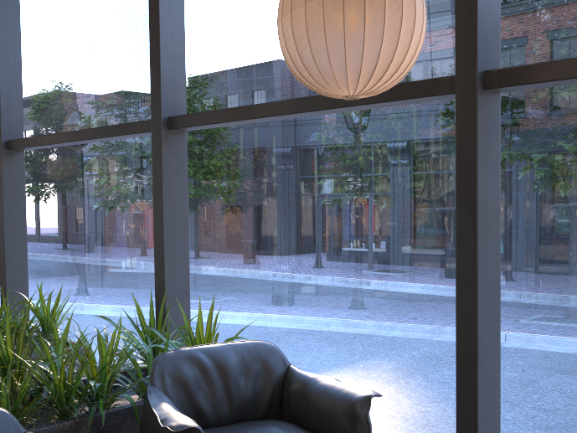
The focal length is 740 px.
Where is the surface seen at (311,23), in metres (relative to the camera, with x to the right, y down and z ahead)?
(0.07, -0.56, 2.20)

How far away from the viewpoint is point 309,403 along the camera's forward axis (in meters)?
3.47

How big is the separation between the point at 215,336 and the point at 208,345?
0.49 meters

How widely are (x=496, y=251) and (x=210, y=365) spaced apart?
55.7 inches

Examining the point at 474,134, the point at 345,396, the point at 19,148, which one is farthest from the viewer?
the point at 19,148

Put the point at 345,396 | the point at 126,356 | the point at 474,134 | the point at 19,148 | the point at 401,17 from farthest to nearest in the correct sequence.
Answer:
1. the point at 19,148
2. the point at 126,356
3. the point at 345,396
4. the point at 474,134
5. the point at 401,17

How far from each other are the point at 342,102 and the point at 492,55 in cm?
74

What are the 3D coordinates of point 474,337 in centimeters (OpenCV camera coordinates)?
(77, 50, 310)

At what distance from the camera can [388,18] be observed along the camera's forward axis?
2.18 meters

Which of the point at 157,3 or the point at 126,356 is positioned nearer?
the point at 126,356

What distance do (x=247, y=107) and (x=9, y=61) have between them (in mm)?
2834

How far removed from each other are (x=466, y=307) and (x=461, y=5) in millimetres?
1245

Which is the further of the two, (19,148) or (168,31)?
(19,148)

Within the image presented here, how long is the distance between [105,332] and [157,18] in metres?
1.90

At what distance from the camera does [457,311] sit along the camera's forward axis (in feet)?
10.3

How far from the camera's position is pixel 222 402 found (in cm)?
353

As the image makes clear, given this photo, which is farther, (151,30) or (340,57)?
(151,30)

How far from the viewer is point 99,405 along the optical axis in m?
3.29

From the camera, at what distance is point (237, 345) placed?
367cm

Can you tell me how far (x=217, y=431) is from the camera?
341 centimetres

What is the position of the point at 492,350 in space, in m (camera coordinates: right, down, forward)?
(0.87, 0.57, 3.19)

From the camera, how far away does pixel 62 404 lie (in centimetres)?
333

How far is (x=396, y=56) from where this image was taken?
7.36 feet
